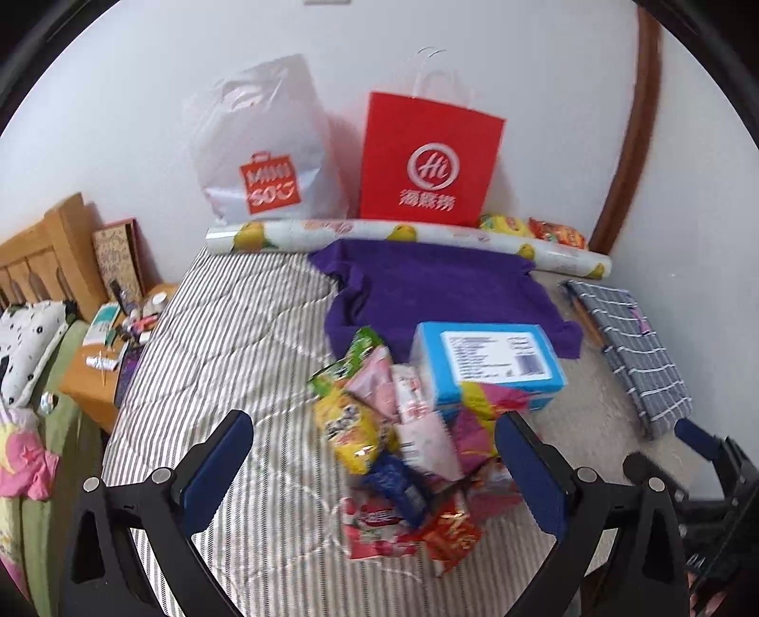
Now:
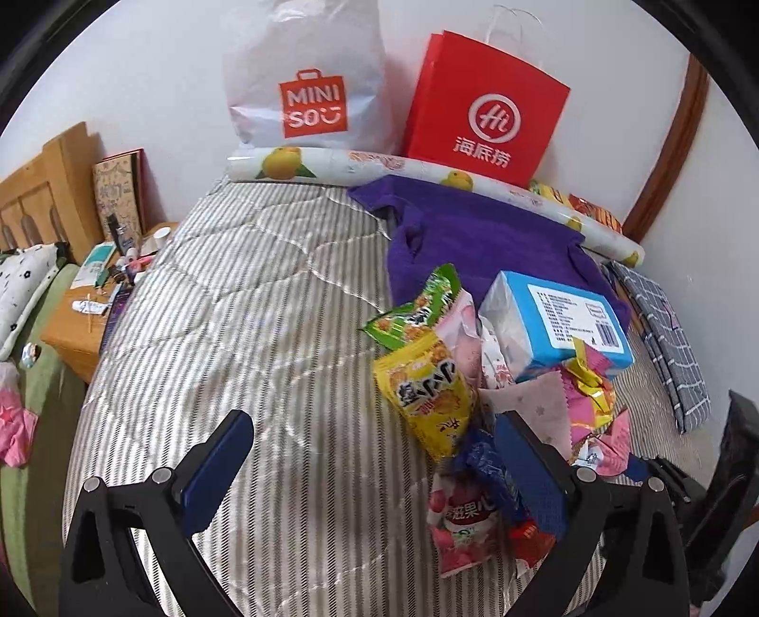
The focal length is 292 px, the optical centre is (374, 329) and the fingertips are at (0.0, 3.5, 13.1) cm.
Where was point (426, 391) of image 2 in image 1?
[341, 427]
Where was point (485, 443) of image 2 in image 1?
[392, 465]
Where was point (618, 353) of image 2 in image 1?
[542, 379]
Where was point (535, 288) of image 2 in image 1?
[450, 334]
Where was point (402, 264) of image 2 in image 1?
[336, 327]
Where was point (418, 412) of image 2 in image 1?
[339, 443]
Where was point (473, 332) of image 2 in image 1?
[385, 380]
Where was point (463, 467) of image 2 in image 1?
[368, 483]
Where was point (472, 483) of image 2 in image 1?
[382, 495]
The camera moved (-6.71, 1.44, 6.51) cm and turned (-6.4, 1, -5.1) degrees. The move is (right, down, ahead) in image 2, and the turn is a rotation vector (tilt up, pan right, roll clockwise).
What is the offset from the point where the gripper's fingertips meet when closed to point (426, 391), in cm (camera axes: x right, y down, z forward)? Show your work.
Match in image 1: (341, 427)
Lens distortion: small
Without the rotation = (341, 427) rotated by (6.4, -1, 5.1) degrees = (330, 389)
Parallax in x = 330 - 426 = -96 px
Pixels from centre = 330 - 374 = -44 px
Depth = (focal length · move right - pixels from centre · move ahead) / parallax = (292 · (-6.71) - (-44) · 6.51) / (-96) = (-1959.32 - (-286.44)) / (-96) = -1672.88 / (-96) = 17.4 cm
Right of the camera = (x - centre x) · depth / focal length = (426 - 374) · 17.4 / 292 = 3.1 cm
Down from the camera = (y - centre y) · depth / focal length = (391 - 329) · 17.4 / 292 = 3.7 cm
Offset = (right, down, depth) - fingertips = (3.1, 3.7, 17.4) - (0.0, 3.5, 13.1) = (3.1, 0.2, 4.3) cm
Would the fingertips close on that exact spot? no
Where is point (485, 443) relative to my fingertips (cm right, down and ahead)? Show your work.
Match in image 1: (392, 465)
Lens distortion: too large to triangulate
Depth by eye ≈ 15.8 cm
Right of the camera ≈ 6.7 cm
Down from the camera ≈ 6.9 cm
Offset = (right, down, depth) - fingertips = (6.7, 6.9, 15.8) - (0.0, 3.5, 13.1) = (6.7, 3.4, 2.7) cm
Would the fingertips close on that exact spot? no
